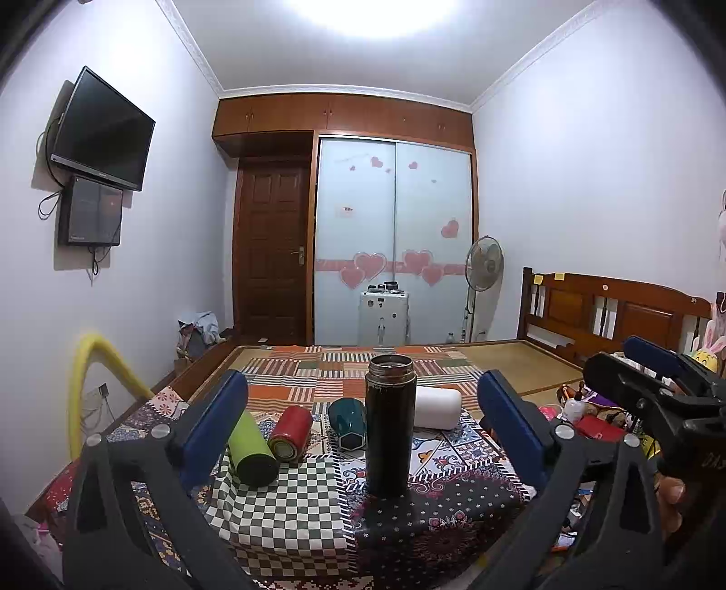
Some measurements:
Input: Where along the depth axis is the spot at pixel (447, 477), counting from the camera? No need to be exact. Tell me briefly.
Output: Depth: 0.4 m.
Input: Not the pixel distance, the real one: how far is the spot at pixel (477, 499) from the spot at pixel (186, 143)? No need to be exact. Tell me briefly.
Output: Somewhere around 2.5 m.
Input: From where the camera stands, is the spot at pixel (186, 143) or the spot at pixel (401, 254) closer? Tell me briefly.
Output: Should be the spot at pixel (186, 143).
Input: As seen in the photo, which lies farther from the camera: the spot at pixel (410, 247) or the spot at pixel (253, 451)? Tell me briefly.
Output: Farther: the spot at pixel (410, 247)
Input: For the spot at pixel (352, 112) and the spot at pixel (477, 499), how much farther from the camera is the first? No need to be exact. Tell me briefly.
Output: Something like 1.9 m.
